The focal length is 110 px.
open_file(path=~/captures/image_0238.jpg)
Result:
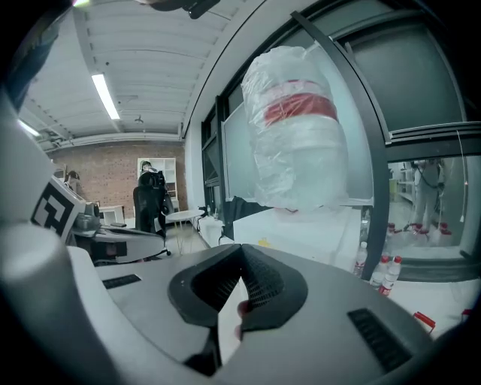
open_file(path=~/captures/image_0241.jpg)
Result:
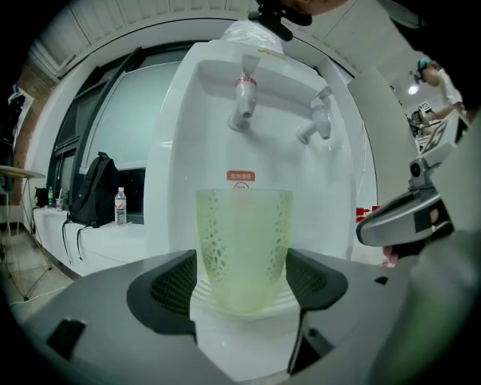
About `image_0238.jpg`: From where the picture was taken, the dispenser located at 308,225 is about 0.2 meters away.
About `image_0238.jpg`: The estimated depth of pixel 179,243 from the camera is 1.8 meters.
